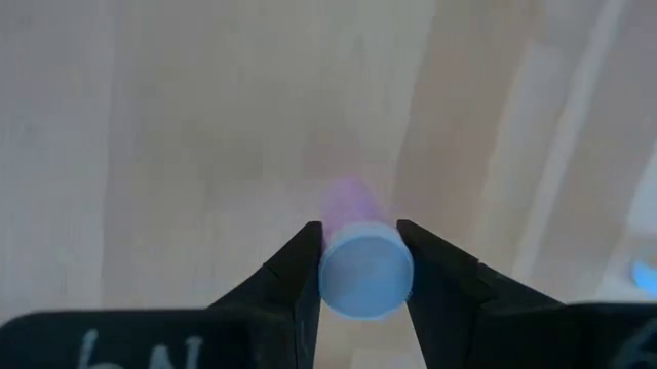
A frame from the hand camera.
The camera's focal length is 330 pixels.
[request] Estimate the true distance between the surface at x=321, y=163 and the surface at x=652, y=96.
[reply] 18.3 cm
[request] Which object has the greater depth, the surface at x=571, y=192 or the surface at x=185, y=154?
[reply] the surface at x=571, y=192
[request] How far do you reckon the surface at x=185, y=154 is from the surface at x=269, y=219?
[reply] 5.3 cm
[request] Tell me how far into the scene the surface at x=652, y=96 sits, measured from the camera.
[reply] 17.7 cm
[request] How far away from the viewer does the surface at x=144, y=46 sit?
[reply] 14.8 cm
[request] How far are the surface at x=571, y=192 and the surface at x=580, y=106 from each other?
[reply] 4.8 cm
